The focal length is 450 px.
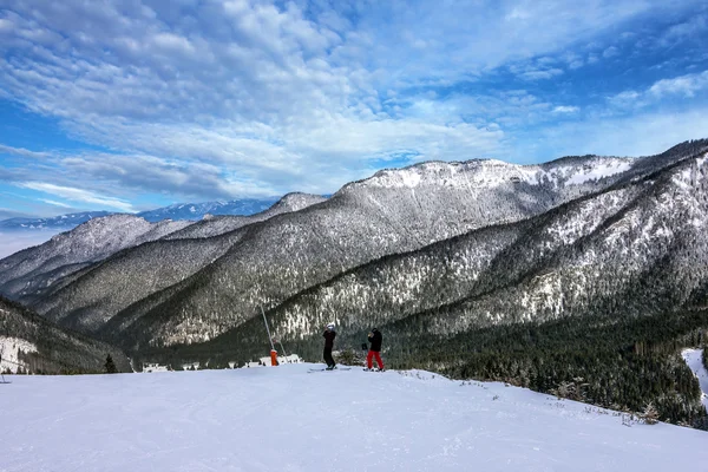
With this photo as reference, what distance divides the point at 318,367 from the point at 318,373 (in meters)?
2.45

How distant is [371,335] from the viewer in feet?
77.0

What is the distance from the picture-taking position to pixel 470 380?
2378 centimetres

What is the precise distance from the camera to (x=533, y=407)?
53.7 ft

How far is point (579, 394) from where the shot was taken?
847 inches

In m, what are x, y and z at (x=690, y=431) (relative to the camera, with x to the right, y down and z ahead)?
(10.51, 6.09, 13.88)

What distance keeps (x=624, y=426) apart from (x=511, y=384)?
1008cm

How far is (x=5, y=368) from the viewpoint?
76438mm

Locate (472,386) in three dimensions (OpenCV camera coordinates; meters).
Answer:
(5.51, 6.99, 20.67)

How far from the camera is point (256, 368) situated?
75.2 feet

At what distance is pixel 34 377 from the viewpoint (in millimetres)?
19641

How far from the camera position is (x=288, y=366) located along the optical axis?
78.3ft

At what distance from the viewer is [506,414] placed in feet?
47.8

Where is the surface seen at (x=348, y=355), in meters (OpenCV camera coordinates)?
(-0.36, 8.22, 30.55)
